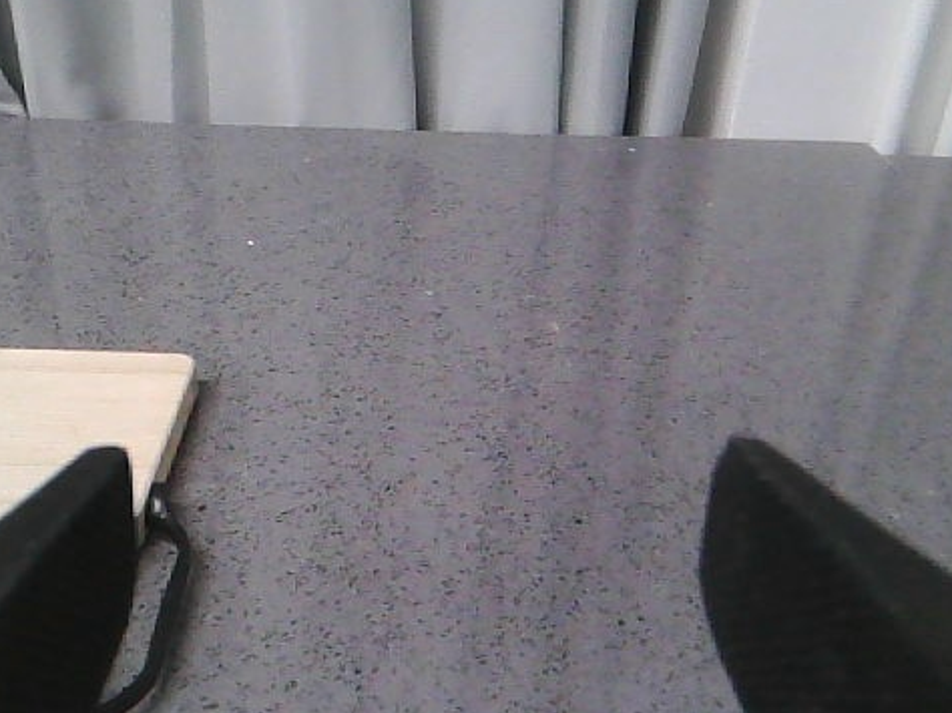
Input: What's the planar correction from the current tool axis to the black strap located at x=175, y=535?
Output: It's 9.3 cm to the left and 15.6 cm down.
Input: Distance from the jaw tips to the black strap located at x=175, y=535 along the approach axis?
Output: About 20.4 cm, forward only.
